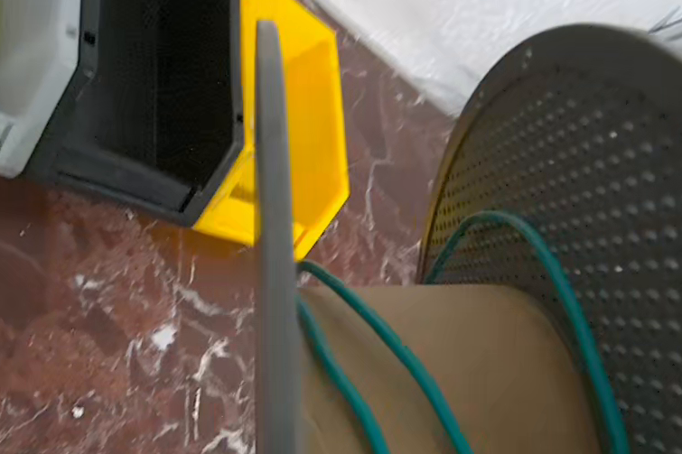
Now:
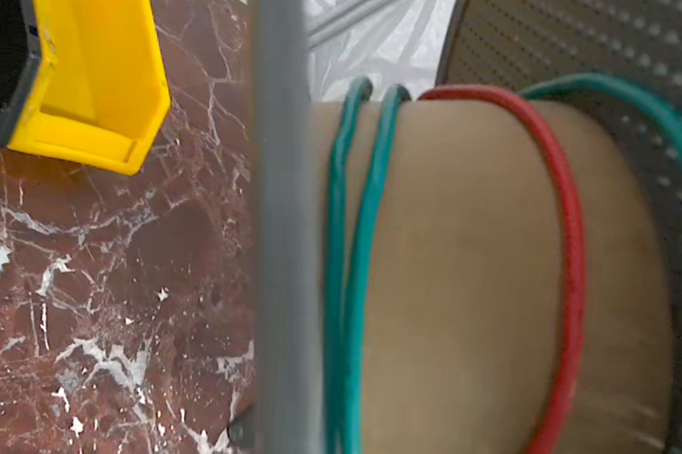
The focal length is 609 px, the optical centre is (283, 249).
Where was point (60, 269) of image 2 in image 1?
[217, 353]
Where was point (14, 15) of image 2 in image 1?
[223, 102]
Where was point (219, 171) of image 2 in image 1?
[370, 257]
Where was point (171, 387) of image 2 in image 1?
out of view
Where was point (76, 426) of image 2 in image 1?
out of view
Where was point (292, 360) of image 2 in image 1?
moved
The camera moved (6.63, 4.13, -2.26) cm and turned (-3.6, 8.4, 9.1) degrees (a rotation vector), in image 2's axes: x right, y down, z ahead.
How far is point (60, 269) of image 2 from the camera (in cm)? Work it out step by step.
Match in image 1: (217, 353)
Lens distortion: small, but non-square pixels can throw off triangulation
Depth ≈ 46.1 cm
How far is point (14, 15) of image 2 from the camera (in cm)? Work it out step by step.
Match in image 1: (223, 102)
Lens distortion: small, but non-square pixels can throw off triangulation
Depth ≈ 40.4 cm
